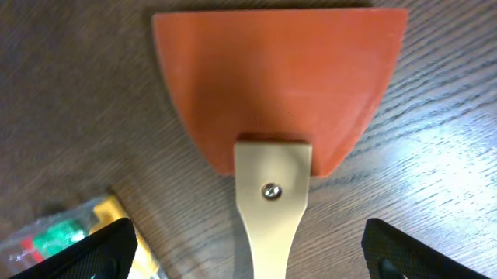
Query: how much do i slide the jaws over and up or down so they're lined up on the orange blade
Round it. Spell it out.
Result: One centimetre right, then five centimetres up.
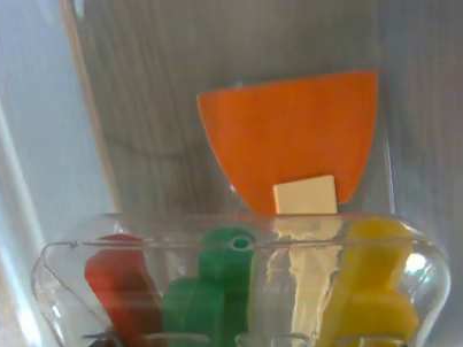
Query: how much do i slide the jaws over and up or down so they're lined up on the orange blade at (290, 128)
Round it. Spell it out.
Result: Three centimetres right, then two centimetres up.
